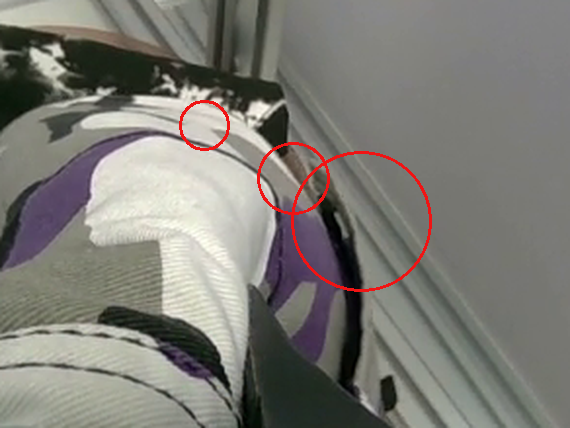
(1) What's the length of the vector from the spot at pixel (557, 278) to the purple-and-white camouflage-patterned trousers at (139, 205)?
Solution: Around 43.8 cm.
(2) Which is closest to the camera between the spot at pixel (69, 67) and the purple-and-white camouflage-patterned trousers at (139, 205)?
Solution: The purple-and-white camouflage-patterned trousers at (139, 205).
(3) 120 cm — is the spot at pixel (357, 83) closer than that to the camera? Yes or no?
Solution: Yes.
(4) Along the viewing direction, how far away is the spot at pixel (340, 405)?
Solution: Around 9.1 cm.
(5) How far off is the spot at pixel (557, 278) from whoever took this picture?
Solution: Around 50.4 cm.
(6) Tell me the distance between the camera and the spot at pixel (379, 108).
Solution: Around 61.5 cm.
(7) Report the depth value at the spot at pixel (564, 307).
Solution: Around 50.6 cm.
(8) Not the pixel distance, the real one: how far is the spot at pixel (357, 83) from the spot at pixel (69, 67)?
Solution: Around 24.9 cm.
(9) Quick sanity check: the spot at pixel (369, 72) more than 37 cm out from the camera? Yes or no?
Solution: Yes.
